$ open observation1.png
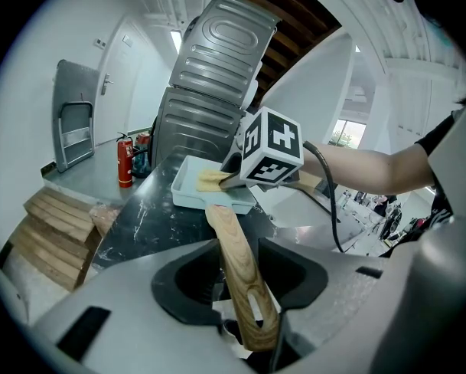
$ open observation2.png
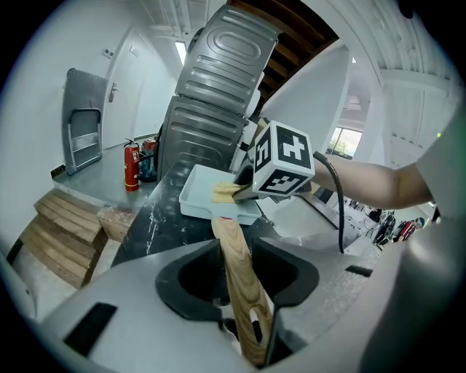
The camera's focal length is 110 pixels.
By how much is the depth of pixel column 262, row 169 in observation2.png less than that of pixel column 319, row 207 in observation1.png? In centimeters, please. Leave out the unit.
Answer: 38.5
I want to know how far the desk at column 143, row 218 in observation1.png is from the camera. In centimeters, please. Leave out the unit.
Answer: 14.7
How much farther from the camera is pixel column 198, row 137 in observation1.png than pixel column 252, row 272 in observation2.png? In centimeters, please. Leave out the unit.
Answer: 61.4
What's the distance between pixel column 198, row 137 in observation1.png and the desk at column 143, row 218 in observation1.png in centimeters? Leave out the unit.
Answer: 67.3
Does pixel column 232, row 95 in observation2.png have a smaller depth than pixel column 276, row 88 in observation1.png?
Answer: yes
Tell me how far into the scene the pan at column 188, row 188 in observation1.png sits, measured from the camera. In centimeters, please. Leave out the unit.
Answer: 25.4
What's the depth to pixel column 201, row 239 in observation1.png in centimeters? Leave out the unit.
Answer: 15.9
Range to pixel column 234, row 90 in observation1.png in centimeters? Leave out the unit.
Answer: 58.4
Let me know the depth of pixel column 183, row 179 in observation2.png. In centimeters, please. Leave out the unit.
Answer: 30.8
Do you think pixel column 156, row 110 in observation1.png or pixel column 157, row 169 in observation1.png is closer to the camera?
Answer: pixel column 157, row 169 in observation1.png
